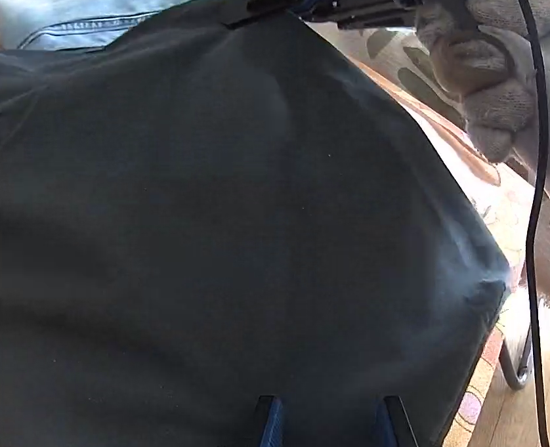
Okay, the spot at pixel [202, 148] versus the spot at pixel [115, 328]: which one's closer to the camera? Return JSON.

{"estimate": "spot at pixel [115, 328]"}

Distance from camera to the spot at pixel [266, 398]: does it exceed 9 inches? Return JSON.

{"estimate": false}

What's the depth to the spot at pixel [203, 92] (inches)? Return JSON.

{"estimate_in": 7.4}

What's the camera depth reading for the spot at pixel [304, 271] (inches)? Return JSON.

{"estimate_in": 5.8}

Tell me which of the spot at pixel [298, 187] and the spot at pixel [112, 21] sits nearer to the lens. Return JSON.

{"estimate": "spot at pixel [298, 187]"}

